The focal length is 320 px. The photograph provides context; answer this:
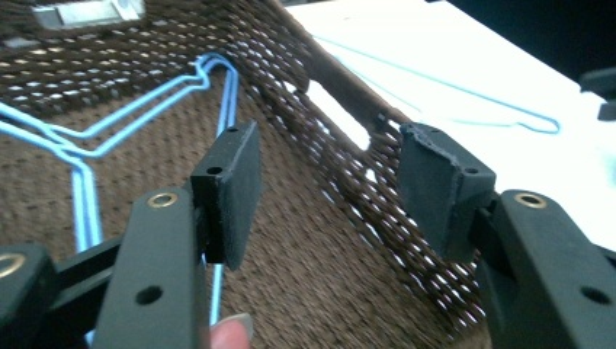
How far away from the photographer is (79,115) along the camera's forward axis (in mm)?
294

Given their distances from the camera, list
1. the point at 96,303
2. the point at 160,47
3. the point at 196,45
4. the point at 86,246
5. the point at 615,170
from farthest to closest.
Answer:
the point at 615,170, the point at 196,45, the point at 160,47, the point at 86,246, the point at 96,303

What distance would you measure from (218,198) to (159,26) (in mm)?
304

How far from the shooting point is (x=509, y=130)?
42.5 cm

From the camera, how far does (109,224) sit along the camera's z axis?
239 millimetres

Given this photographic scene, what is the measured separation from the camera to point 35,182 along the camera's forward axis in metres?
0.246

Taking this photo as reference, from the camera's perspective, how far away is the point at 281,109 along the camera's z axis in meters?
0.317

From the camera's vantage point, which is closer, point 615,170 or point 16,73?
point 16,73

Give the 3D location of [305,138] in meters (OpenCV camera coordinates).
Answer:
(-0.002, -0.034, 0.301)

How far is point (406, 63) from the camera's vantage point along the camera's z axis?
479mm

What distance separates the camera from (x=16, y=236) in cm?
22.0

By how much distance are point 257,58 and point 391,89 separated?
0.196 metres

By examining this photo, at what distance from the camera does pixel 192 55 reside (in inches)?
13.97

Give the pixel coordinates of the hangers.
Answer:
[227,95]

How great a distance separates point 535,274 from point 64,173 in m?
0.313

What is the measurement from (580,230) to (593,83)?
1.462 feet

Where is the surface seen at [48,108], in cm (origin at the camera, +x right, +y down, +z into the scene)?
(-24.2, -6.2, 29.2)

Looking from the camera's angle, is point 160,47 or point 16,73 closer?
point 16,73
